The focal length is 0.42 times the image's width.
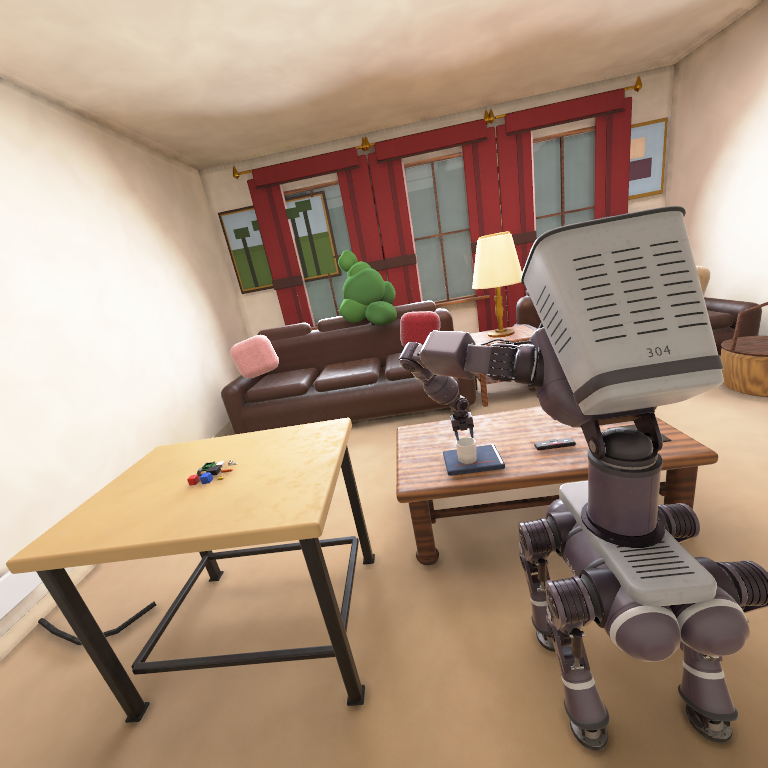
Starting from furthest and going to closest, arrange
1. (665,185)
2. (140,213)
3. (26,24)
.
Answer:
(665,185), (140,213), (26,24)

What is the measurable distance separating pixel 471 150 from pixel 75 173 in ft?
11.634

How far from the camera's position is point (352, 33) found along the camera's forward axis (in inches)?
87.58

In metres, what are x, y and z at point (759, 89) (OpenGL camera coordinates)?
(3.043, 2.387, -2.852)

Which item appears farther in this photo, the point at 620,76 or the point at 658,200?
the point at 658,200

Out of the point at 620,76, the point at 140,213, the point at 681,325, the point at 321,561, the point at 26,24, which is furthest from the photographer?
the point at 620,76

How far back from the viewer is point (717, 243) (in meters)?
3.435

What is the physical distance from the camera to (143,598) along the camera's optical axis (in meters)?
1.826

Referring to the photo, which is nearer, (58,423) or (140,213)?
(58,423)

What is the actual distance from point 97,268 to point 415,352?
100.43 inches

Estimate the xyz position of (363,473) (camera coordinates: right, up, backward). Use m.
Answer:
(-0.150, -0.656, -2.578)

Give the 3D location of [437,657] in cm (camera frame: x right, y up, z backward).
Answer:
(19.9, -101.6, -130.7)

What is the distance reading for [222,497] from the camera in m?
1.146

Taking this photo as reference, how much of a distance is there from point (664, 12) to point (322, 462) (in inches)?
161.02

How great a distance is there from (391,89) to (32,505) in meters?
3.891

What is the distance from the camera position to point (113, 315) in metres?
2.563

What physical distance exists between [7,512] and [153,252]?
7.381 feet

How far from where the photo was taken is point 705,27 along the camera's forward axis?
9.762ft

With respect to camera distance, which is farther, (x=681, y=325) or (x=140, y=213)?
(x=140, y=213)

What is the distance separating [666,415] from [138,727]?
3.398m

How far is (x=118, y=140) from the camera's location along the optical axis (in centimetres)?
288.6

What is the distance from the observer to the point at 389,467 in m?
2.592

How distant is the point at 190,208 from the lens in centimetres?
378.1
